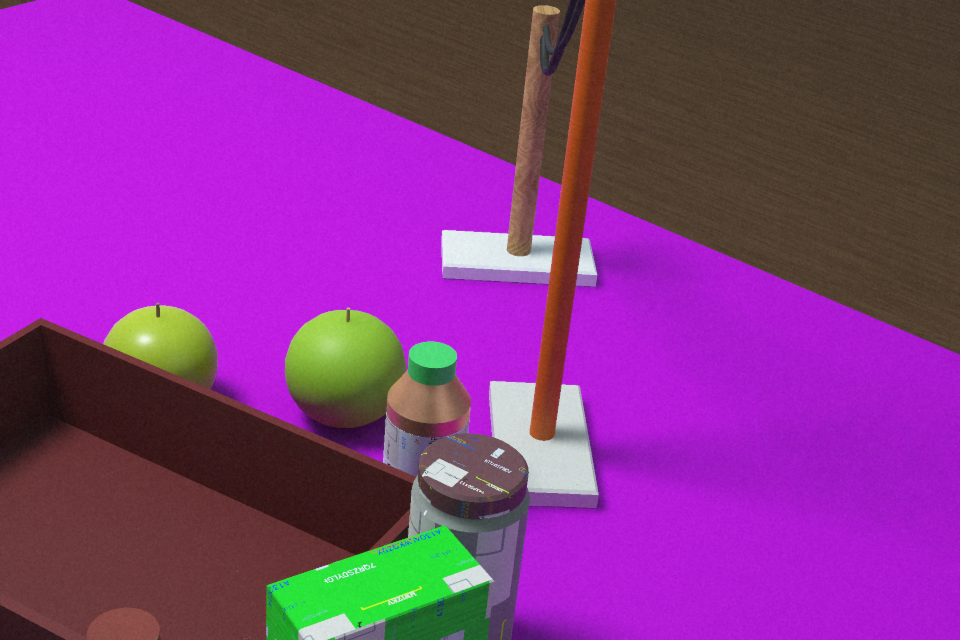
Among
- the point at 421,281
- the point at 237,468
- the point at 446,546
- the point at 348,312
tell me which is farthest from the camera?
the point at 421,281

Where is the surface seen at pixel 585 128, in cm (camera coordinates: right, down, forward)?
(6.3, -11.5, 85.6)

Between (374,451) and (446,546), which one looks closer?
(446,546)

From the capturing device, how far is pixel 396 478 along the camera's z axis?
2.738 ft

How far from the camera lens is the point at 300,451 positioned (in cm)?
86.5

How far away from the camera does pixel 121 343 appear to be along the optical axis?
3.117 feet

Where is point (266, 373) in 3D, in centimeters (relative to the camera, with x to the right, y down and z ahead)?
(-15.6, 3.9, 104.5)

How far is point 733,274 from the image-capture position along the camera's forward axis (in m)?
1.233

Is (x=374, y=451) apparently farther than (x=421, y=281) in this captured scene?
No

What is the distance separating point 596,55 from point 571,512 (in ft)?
0.985

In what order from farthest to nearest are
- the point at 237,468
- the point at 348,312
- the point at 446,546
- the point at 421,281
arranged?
the point at 421,281 → the point at 348,312 → the point at 237,468 → the point at 446,546

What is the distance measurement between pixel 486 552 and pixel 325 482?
0.500 feet

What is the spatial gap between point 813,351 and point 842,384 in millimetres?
47

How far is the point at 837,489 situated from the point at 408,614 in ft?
1.609

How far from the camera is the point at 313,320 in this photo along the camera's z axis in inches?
38.55

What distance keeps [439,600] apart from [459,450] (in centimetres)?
18.7

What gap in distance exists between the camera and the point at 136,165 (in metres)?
1.310

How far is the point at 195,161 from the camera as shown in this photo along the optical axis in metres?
1.327

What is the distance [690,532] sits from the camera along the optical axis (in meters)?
0.933

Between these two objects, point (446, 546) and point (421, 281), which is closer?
point (446, 546)

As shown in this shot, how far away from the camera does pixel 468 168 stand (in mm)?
1365

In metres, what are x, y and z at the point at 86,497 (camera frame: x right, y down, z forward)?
(-0.249, 0.112, 0.905)

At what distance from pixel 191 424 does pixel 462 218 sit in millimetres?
437
